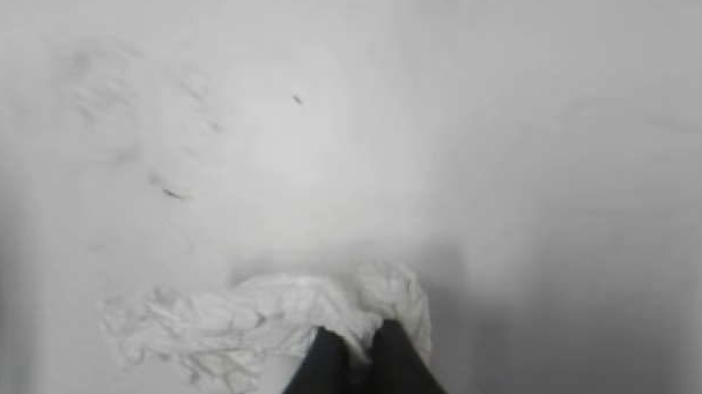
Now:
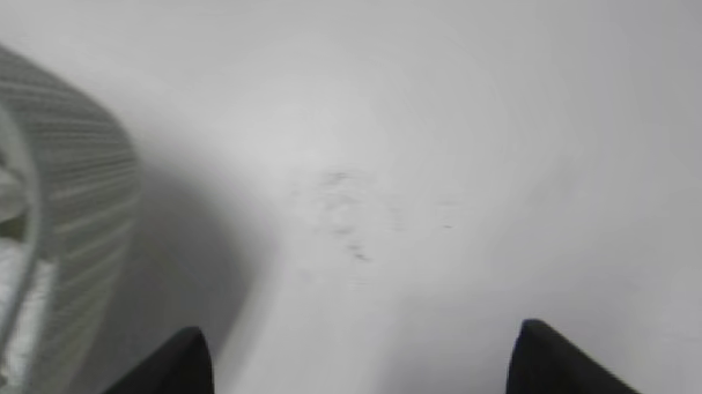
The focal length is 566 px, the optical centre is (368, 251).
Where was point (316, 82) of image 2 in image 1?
out of view
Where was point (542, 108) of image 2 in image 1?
out of view
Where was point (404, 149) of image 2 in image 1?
[83, 17]
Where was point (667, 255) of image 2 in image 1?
[571, 62]
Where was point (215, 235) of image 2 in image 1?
out of view
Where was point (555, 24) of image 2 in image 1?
out of view
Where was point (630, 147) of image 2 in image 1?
out of view
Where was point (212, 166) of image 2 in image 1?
out of view
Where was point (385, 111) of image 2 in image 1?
out of view
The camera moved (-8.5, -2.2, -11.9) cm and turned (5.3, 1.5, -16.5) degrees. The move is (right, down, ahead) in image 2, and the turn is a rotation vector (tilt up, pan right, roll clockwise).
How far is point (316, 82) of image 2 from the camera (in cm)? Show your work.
Same point in image 1: out of view, so can't triangulate
Depth by eye ≈ 29.4 cm
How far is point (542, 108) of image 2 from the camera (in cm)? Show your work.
Same point in image 1: out of view, so can't triangulate
Depth by eye ≈ 28.4 cm
